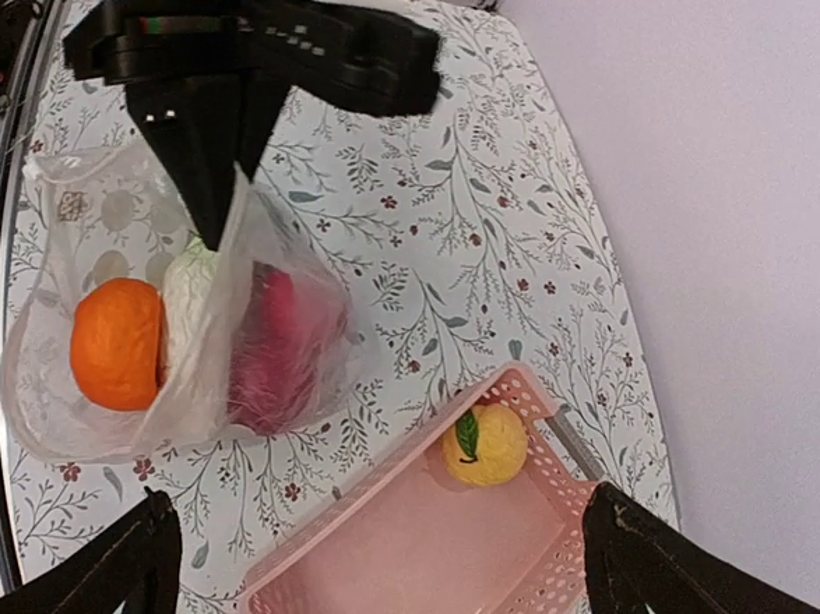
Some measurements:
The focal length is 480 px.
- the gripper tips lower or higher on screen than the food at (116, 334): lower
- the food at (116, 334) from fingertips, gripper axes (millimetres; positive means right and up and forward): (-143, -41, 137)
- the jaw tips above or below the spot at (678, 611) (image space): above
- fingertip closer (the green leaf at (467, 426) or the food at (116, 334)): food
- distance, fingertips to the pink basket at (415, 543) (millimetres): 335
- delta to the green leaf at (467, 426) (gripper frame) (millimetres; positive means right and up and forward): (73, -175, 215)
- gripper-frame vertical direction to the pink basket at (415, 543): down
